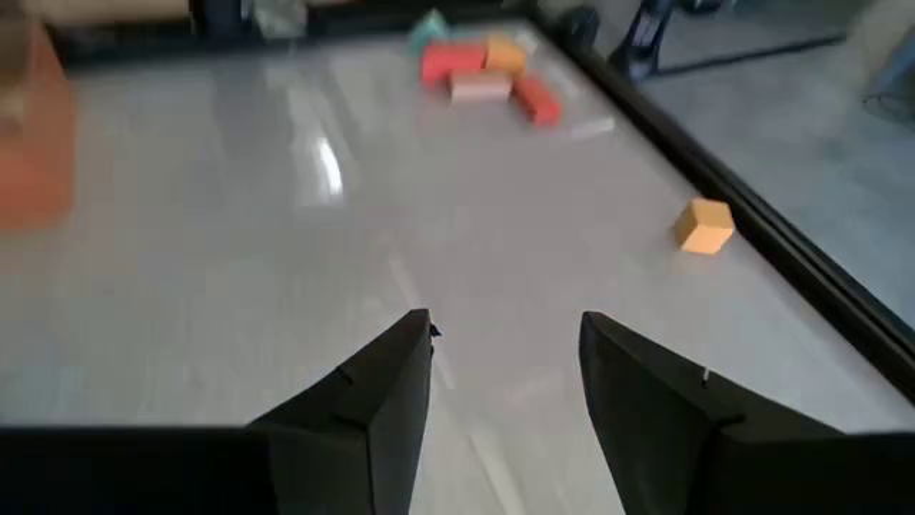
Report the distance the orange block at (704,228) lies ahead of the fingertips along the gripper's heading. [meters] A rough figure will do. Approximately 0.25 meters.
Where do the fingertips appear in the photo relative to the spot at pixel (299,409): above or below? Above.
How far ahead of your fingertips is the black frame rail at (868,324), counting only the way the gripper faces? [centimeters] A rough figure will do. Approximately 21 centimeters.
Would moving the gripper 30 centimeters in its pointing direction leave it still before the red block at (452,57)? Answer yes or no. Yes.
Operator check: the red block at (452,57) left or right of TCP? Left.
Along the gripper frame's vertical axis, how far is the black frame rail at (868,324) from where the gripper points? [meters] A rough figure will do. 0.11 meters down.
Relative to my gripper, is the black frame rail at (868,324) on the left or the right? Right.
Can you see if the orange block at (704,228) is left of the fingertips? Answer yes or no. No.
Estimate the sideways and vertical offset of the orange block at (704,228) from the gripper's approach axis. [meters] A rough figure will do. 0.18 meters right, 0.05 meters down.
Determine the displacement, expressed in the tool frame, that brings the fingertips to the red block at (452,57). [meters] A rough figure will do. 0.02 meters left, 0.08 meters up, 0.44 meters forward.
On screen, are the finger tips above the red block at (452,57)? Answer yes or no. No.
